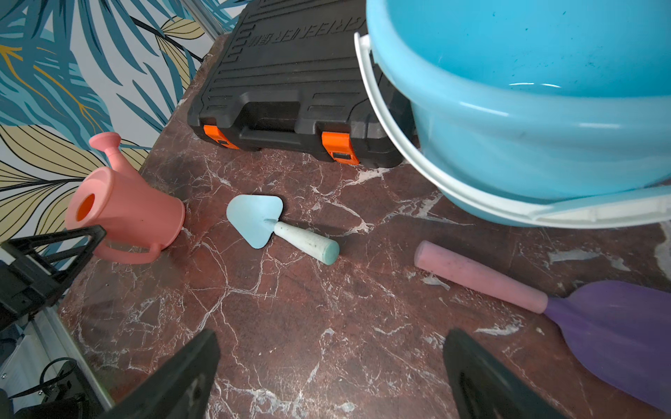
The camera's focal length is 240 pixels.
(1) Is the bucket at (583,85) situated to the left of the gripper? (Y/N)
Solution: N
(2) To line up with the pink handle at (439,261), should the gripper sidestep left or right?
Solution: right
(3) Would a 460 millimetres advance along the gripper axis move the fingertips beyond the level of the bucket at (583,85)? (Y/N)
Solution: Y
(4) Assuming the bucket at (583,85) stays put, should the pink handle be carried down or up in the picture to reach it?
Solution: up
